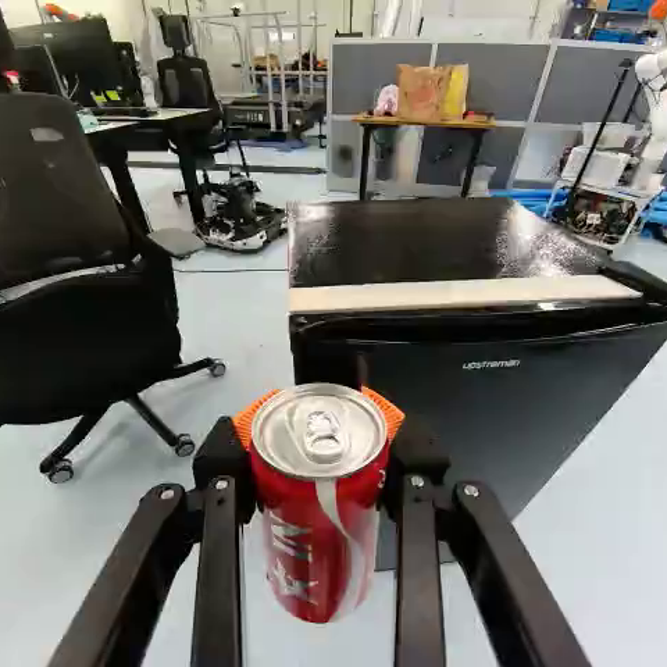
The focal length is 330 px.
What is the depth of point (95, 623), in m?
0.082
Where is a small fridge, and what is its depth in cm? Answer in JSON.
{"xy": [478, 318], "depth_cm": 36.1}
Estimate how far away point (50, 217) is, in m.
0.780
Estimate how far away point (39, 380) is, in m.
0.738
